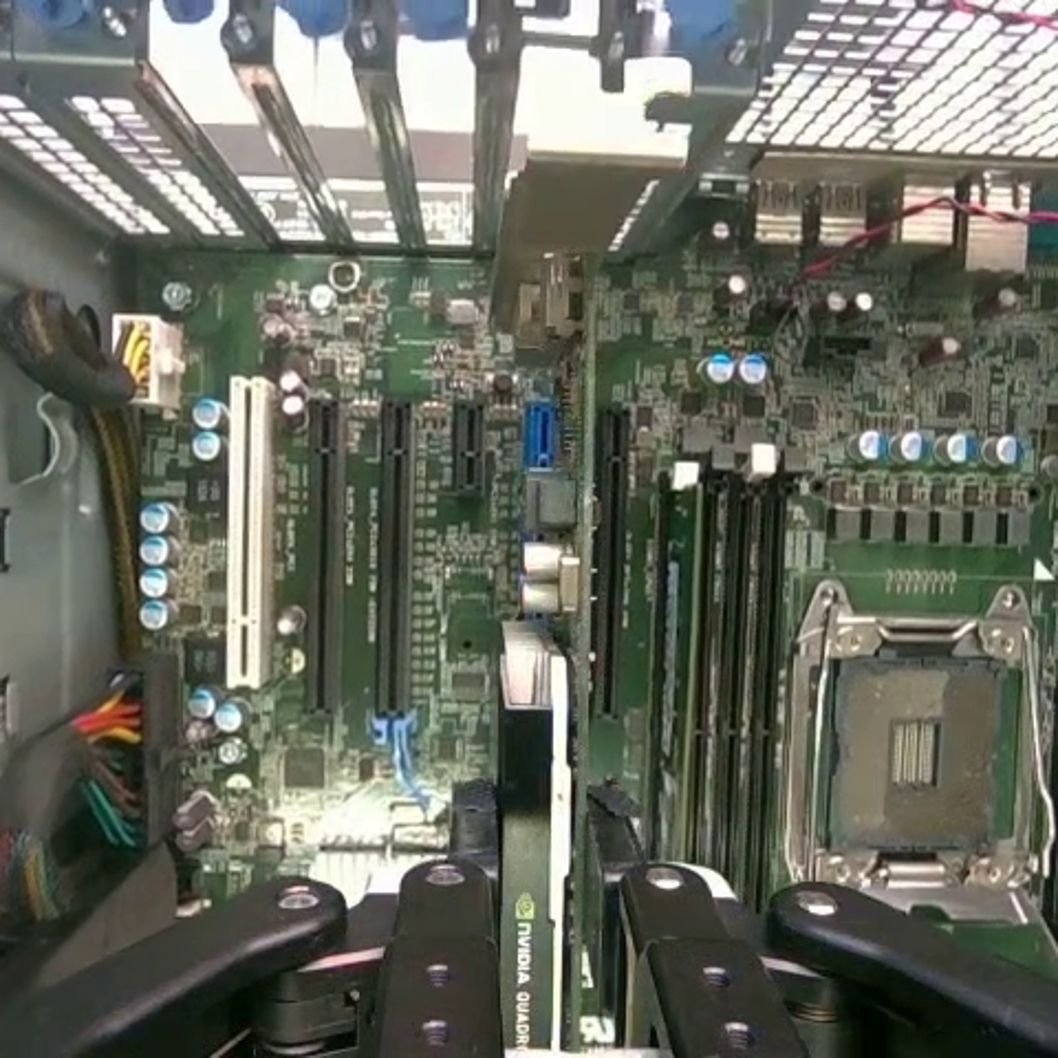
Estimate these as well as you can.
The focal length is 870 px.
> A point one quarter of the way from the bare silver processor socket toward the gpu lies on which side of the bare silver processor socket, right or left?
left
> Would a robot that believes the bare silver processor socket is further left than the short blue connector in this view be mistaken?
yes
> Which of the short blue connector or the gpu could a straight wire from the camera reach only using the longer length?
the short blue connector
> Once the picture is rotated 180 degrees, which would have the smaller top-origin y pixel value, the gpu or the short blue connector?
the gpu
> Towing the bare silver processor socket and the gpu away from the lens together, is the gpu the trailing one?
yes
